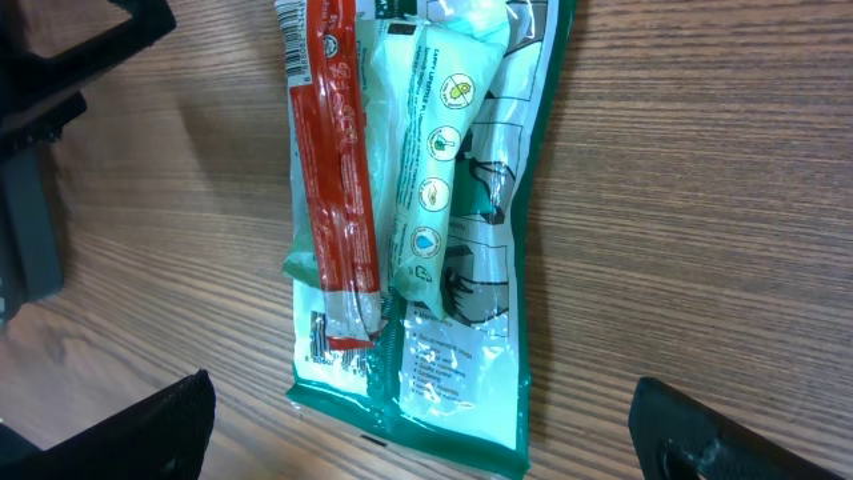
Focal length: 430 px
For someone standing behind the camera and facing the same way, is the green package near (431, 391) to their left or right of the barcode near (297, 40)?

Right.

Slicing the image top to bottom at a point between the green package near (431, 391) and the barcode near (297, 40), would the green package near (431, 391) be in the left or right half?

Right.

